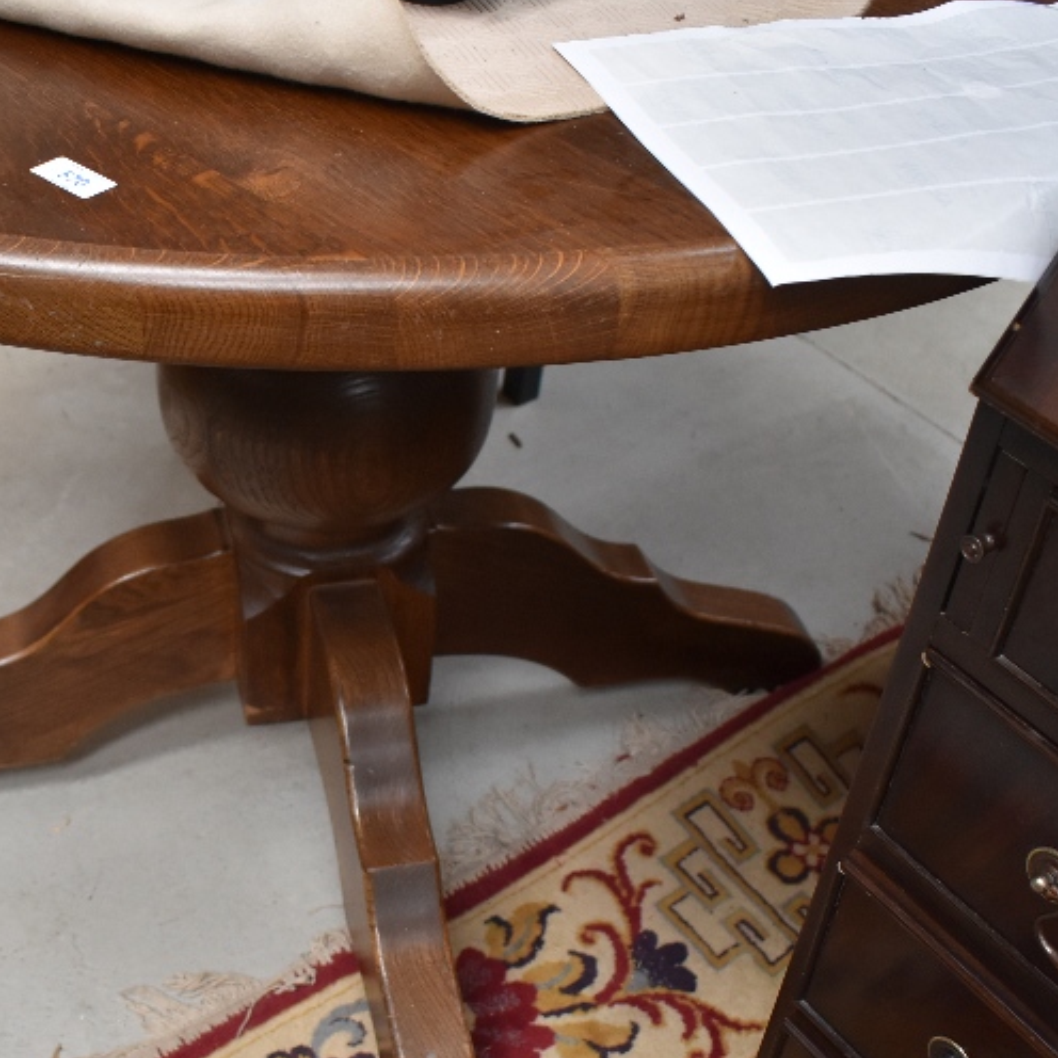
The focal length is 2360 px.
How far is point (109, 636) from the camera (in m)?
1.467
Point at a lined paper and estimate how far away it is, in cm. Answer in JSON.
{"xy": [892, 129], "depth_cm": 99.8}
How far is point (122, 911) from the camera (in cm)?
147.7
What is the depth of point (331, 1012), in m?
1.413
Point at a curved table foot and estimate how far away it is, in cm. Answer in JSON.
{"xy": [397, 896], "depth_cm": 134.1}
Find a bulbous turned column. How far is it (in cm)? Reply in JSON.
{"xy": [327, 498], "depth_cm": 132.0}
